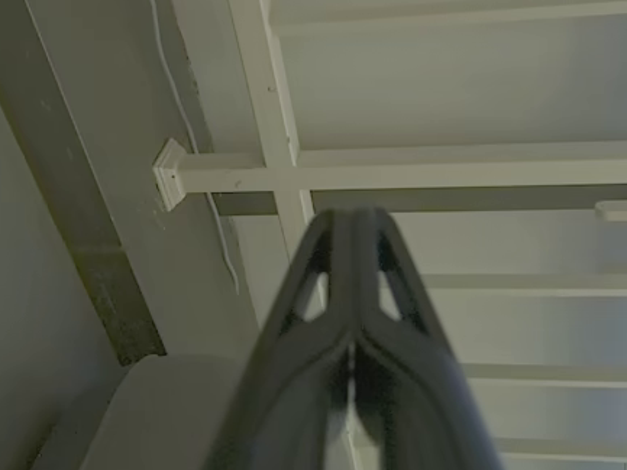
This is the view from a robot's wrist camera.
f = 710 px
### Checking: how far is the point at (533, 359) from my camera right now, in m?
Approximately 1.217 metres.

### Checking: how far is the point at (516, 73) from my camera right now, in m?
Approximately 0.999 metres.

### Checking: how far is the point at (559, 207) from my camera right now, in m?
Approximately 1.068 metres.

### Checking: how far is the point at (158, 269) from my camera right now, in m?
Approximately 0.918 metres.

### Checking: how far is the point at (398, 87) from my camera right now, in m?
Approximately 1.045 metres.

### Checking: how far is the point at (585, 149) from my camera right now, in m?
Approximately 0.815 metres.

